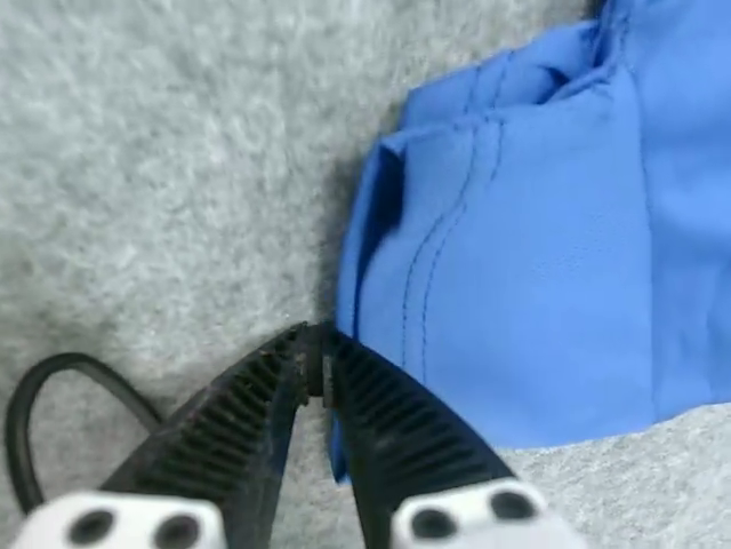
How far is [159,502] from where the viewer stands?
0.247ft

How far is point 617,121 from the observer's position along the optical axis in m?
0.11

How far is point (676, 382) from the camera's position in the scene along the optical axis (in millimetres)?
169

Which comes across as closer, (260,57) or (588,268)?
(260,57)

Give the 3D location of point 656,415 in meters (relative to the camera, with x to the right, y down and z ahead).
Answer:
(0.098, 0.049, 0.173)

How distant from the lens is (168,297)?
0.10 metres

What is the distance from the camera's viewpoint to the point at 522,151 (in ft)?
0.36

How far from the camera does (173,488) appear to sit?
81 millimetres

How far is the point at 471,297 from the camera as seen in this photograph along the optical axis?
12.8cm

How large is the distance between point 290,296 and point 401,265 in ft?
0.08

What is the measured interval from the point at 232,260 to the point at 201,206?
0.01m

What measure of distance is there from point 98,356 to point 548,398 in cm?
11.9

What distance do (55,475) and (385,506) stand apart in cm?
8.1

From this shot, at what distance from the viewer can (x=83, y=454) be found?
0.12m

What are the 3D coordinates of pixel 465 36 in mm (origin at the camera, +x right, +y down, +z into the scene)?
(20, -44, 99)

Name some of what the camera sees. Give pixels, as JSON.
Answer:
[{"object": "black cable", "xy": [21, 403]}]

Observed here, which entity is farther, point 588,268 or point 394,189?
point 588,268
